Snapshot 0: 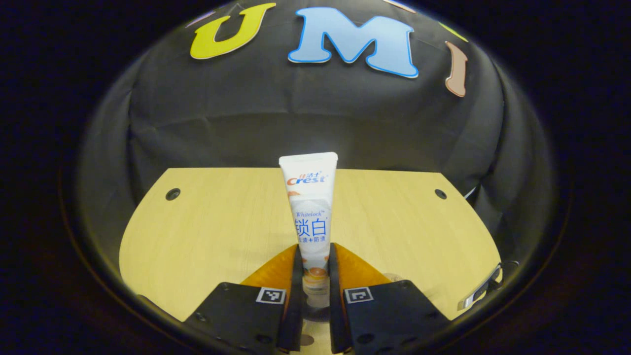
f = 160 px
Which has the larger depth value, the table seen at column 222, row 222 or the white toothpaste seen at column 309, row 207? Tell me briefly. My answer is the table.
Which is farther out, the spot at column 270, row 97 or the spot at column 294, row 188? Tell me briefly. The spot at column 270, row 97 is further away.
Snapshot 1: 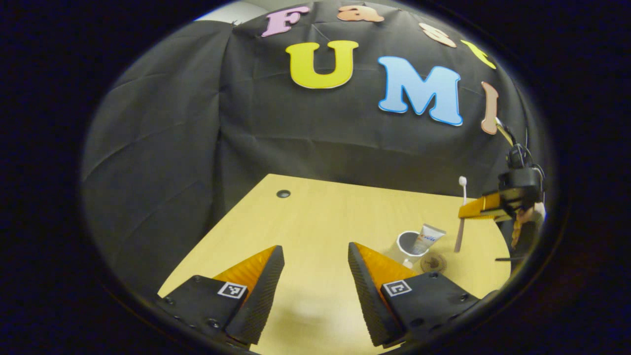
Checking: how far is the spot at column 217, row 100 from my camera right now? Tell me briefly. Estimated at 71.7 cm.
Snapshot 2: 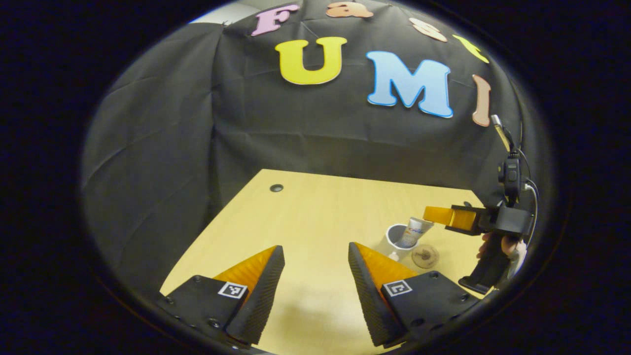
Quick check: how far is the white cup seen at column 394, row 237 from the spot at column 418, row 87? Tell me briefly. About 72.8 cm.
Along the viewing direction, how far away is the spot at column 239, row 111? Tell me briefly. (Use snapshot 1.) Roughly 74.9 cm from the viewpoint.
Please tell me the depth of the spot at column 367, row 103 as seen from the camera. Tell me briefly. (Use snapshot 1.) Approximately 60.0 cm.
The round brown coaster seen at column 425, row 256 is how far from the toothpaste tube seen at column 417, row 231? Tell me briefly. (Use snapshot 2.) Around 20.6 cm, point to point.
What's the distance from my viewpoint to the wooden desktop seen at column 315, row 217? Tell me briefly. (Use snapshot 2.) 52.2 cm from the camera.
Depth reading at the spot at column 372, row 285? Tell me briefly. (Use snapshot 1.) The camera is 7.2 cm from the spot at column 372, row 285.
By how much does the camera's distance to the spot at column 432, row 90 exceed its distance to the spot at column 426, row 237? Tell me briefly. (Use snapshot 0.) Roughly 5.7 cm.
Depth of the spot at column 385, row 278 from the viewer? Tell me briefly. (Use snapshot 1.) Close to 7.7 cm.
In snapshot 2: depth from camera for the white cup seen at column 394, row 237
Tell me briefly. Depth: 36.5 cm.
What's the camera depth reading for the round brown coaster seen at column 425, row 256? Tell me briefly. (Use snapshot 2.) Maybe 33.7 cm.
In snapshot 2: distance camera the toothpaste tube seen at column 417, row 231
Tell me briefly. 25.7 cm or so.
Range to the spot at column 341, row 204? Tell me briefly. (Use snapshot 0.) Roughly 42.3 cm.
